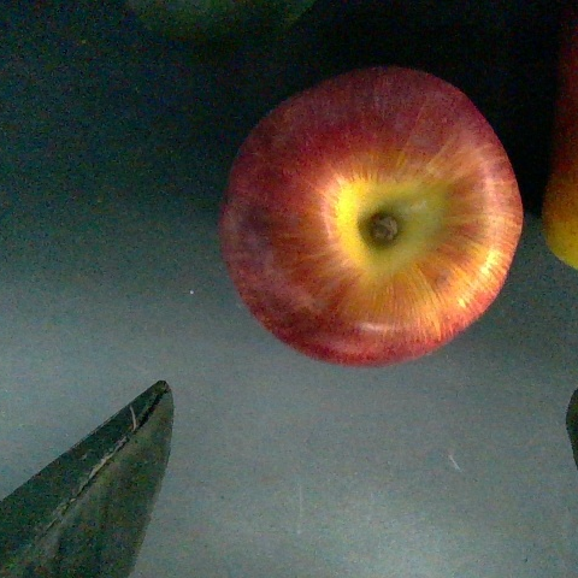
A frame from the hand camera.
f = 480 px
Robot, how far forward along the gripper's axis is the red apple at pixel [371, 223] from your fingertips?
32 millimeters

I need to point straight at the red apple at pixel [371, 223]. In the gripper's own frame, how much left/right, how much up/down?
2 millimeters right; 27 millimeters up

